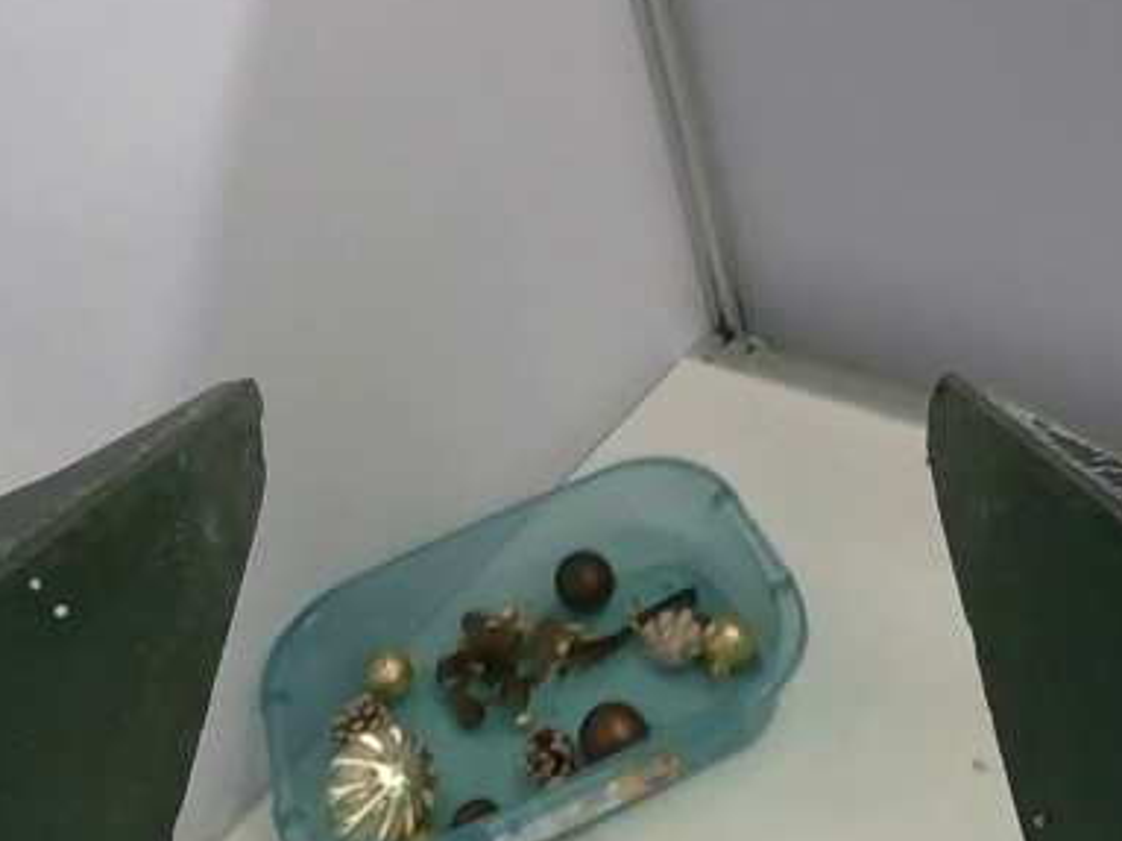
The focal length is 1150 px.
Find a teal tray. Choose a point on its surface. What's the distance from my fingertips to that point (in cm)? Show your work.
Where the fingertips would meet: pixel (593, 406), depth ≈ 14.9 cm
Teal tray: pixel (672, 525), depth ≈ 90.4 cm
Forward = object depth - fingertip depth = 90.4 - 14.9 = 75.5 cm
Right of the fingertips ≈ 5.3 cm
Down from the fingertips ≈ 18.4 cm
Total distance = sqrt(forward^2 + right^2 + down^2) = sqrt(75.5^2 + 5.3^2 + 18.4^2) = 77.9 cm
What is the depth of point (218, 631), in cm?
13.3
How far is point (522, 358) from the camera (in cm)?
99.4
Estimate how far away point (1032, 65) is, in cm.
81.9
